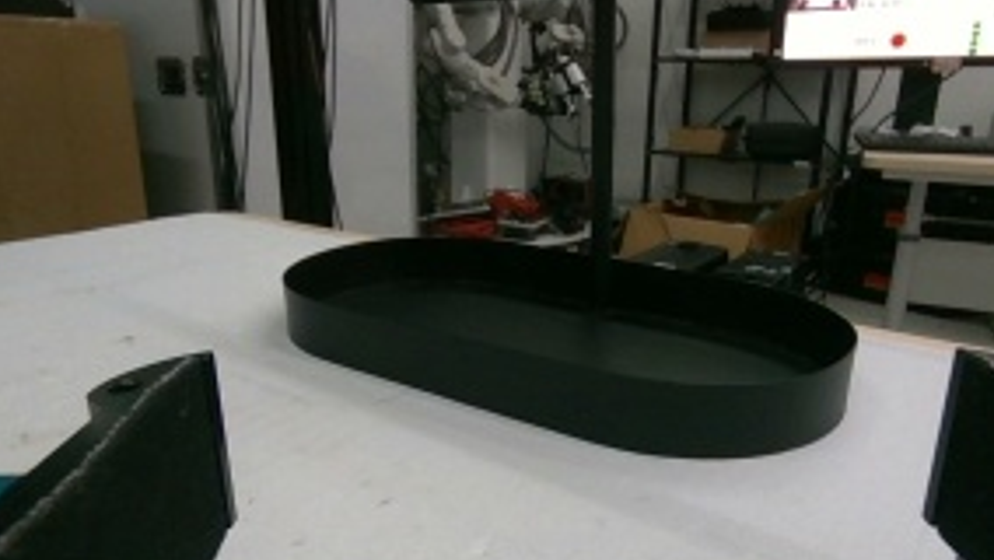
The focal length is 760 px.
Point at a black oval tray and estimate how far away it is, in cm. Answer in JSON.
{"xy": [484, 313], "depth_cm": 44.2}
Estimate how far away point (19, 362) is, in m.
0.370
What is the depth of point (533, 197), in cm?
342.2
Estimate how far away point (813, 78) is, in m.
3.020
